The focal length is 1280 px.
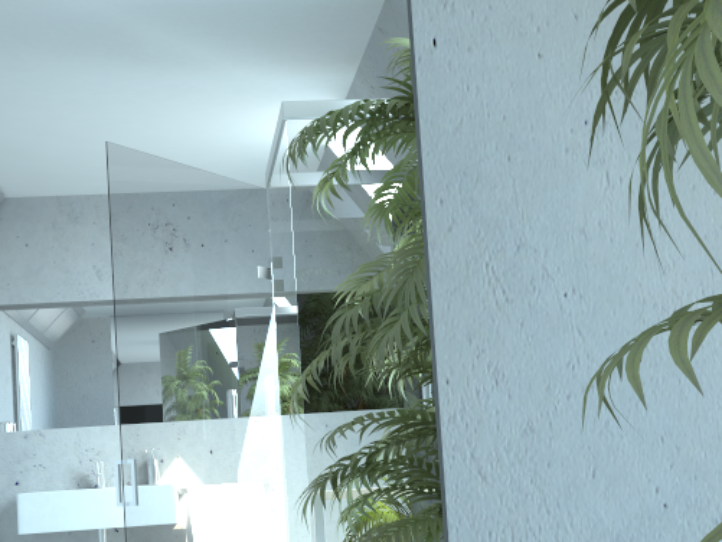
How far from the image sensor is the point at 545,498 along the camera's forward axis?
1.79 meters

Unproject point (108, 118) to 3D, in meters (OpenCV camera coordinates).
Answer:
(-0.35, -0.21, 1.81)

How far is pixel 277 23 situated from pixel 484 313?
51 cm

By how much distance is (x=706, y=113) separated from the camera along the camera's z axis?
3.40 ft

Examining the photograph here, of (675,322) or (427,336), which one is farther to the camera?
(427,336)

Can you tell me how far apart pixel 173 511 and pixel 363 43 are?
2.36 ft

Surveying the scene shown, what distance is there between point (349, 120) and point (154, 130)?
28 cm

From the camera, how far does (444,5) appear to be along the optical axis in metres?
1.88

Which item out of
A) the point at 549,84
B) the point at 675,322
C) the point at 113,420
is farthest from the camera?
the point at 549,84

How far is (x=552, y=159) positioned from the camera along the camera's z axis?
1868 millimetres

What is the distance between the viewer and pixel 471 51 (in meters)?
1.88

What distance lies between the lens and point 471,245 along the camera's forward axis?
183 cm

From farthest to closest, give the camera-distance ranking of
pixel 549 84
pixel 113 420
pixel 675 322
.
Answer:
pixel 549 84
pixel 113 420
pixel 675 322

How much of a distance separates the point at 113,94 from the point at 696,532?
40.8 inches

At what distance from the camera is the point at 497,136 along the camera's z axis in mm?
1862

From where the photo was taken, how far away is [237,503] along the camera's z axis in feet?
5.74

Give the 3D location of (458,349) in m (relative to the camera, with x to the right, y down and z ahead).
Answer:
(0.14, 0.11, 1.81)

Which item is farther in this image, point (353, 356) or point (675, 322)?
point (353, 356)

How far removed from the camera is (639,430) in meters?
1.82

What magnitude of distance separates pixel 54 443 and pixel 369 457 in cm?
43

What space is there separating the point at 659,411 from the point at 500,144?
447 millimetres

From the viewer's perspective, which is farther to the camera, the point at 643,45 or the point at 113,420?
the point at 113,420

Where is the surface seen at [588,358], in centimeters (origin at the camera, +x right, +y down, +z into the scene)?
(33, 13, 183)
